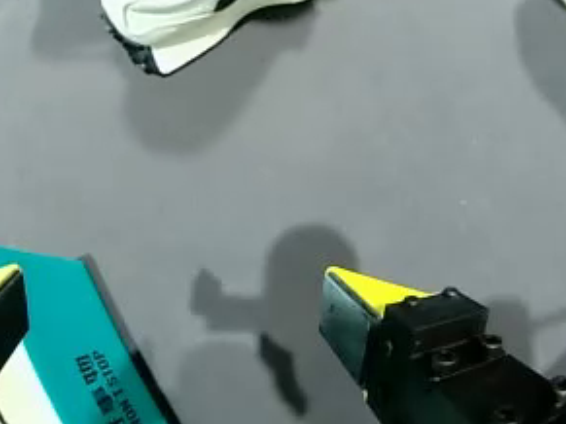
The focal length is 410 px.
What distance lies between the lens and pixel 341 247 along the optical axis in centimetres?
33.5

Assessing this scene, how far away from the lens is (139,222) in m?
0.334

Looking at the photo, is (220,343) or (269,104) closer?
(220,343)

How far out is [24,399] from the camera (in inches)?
11.68

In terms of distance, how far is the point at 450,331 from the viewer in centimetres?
7.9

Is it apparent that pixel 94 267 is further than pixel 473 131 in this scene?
No

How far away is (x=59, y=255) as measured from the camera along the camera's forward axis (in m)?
0.326

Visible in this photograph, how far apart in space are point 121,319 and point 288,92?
245mm

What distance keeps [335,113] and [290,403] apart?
248 millimetres

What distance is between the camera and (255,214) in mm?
338

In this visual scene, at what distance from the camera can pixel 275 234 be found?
0.336 metres

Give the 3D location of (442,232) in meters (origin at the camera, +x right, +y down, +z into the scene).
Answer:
(0.138, 0.022, 0.339)

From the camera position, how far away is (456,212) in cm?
34.1

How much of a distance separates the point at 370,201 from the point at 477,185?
10.5cm

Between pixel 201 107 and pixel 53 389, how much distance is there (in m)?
0.261

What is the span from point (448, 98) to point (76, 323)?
1.198ft

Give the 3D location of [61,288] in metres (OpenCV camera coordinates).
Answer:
(-0.155, 0.062, 0.264)

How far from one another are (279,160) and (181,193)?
86mm

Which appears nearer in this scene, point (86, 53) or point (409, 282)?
point (409, 282)

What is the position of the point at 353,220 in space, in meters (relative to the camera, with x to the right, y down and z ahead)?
(0.058, 0.008, 0.339)

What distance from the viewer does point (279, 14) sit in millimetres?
371
